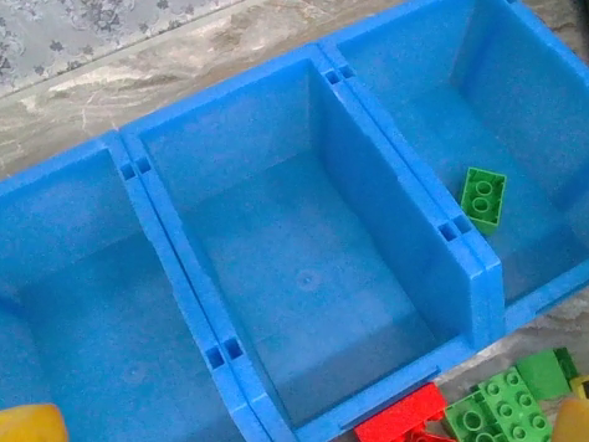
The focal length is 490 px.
what's the real distance the tray @ (225, 358) to point (326, 273) Answer: 6 inches.
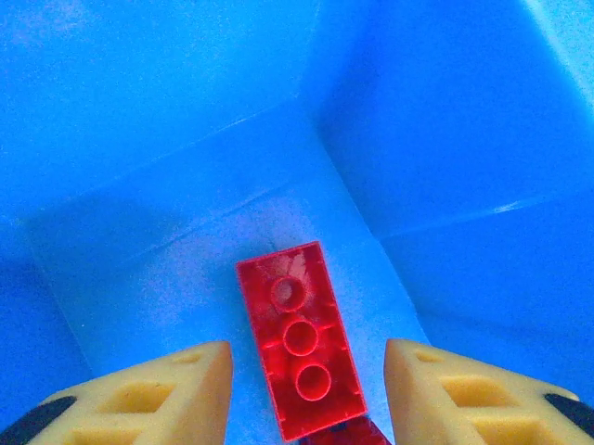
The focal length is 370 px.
what's the real distance point (302, 303) to point (389, 264) Answer: 2 inches.
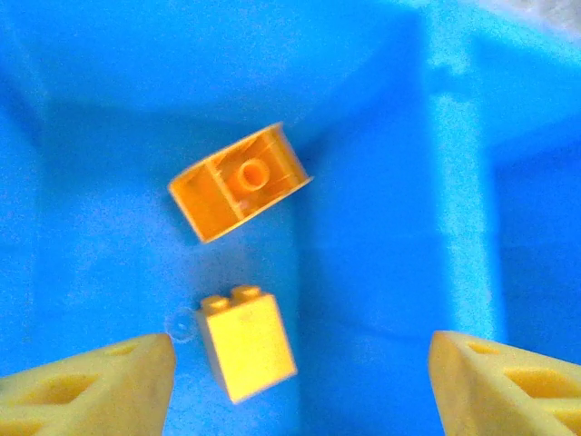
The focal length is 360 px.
what's the real distance point (311, 136) to point (489, 347) Answer: 5 inches.
